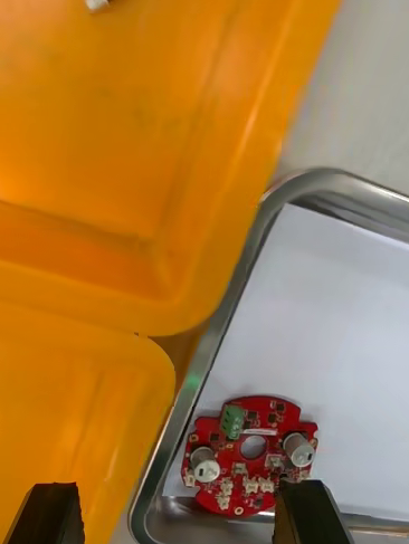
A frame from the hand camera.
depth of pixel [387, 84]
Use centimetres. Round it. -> Pixel [387, 84] is at a depth of 23 cm.
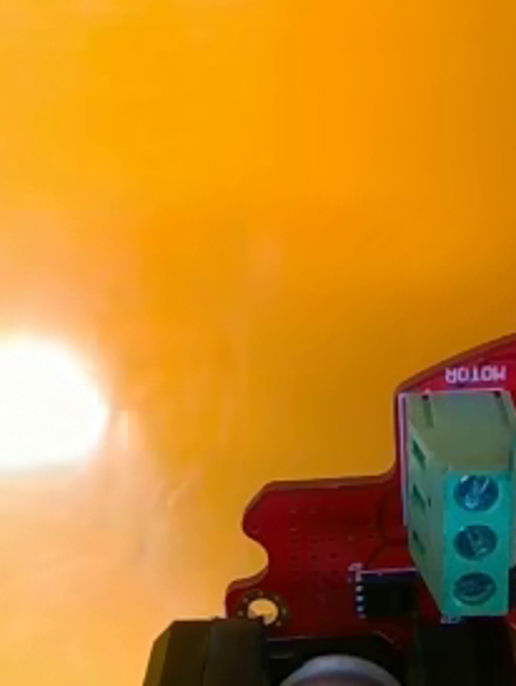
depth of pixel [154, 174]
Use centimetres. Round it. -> Pixel [154, 174] is at a depth of 14 cm.
